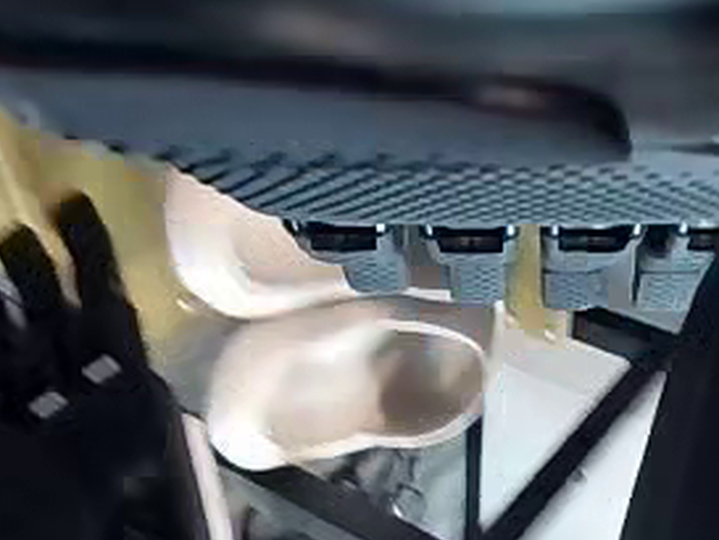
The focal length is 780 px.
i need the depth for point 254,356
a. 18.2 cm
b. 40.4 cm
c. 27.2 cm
b
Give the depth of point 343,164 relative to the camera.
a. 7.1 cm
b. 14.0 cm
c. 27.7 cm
a
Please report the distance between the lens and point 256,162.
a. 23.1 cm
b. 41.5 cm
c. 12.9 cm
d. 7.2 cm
d
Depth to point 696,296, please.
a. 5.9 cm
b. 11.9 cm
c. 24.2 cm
a
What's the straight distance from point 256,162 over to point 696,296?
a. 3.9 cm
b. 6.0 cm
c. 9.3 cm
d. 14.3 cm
a
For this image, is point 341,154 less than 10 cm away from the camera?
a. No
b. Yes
b
